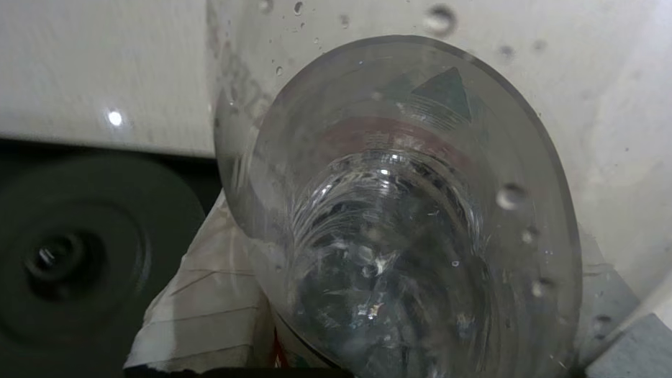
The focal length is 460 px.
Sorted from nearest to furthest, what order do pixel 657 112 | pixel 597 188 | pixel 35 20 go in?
pixel 597 188, pixel 657 112, pixel 35 20

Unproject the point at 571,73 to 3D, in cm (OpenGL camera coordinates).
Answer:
(16.4, 8.0, -31.4)

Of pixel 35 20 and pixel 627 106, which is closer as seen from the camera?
pixel 627 106

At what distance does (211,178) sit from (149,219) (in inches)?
1.84

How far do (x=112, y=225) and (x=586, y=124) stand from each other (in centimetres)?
29.2

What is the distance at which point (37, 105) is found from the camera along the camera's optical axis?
319 mm

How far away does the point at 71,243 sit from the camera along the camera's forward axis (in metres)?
0.226

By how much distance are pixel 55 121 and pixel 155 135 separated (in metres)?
0.074

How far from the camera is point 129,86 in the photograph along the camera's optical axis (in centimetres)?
32.7

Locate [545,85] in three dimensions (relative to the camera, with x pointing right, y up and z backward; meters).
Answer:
(0.143, 0.071, -0.309)

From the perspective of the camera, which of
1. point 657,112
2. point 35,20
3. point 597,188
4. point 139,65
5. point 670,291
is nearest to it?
point 670,291

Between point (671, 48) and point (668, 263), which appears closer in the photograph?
point (668, 263)

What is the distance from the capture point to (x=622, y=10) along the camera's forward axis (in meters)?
0.343

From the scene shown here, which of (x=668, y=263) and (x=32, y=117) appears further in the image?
(x=32, y=117)

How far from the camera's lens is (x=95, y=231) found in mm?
241

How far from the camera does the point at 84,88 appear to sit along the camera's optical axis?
1.073 feet

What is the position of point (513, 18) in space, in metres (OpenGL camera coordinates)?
(0.131, 0.126, -0.333)

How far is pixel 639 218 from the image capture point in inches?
10.41

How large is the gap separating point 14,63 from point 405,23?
29.3 centimetres

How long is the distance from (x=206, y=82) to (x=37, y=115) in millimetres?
116

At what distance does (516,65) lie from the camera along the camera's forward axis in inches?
12.40

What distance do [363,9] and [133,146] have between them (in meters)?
0.186

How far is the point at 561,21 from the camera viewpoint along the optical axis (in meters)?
0.335
